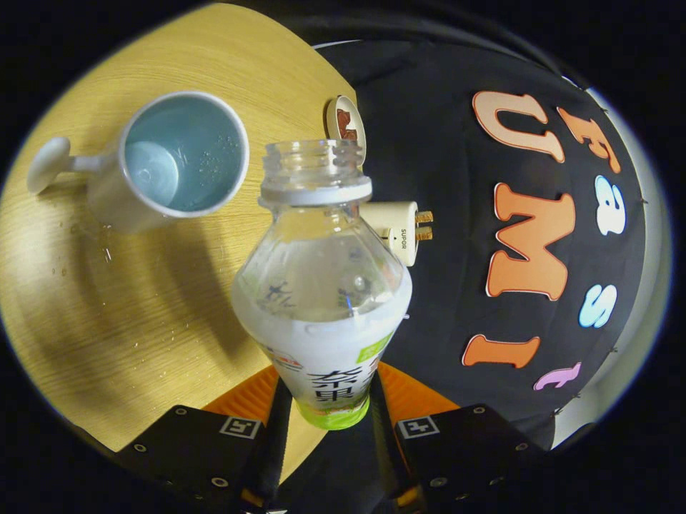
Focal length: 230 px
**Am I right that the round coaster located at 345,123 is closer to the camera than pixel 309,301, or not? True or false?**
False.

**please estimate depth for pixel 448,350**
65.4 centimeters.

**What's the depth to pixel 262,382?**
10.8 centimeters.

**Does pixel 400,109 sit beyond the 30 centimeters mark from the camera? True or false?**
True.

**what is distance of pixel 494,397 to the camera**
58.9 centimeters.

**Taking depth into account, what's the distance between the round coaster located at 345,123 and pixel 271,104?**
24.2 centimeters.

